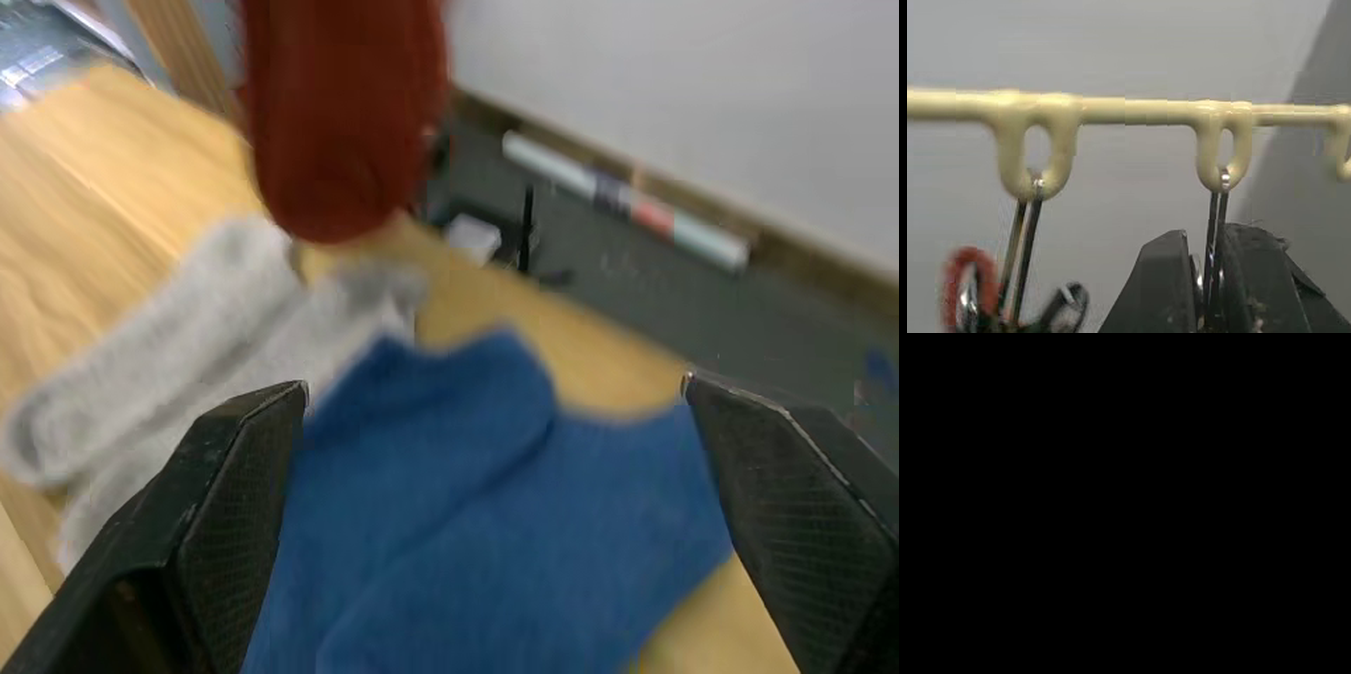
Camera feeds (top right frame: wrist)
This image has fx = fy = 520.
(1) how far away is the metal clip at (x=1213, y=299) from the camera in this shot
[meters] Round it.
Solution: 0.09 meters
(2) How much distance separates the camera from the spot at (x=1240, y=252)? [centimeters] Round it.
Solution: 9 centimeters
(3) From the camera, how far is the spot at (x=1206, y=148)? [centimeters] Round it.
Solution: 10 centimeters
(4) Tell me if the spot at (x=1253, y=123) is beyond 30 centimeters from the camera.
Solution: no
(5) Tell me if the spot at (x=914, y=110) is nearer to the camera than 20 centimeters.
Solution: yes
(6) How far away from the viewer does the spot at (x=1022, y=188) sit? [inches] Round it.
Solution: 4 inches
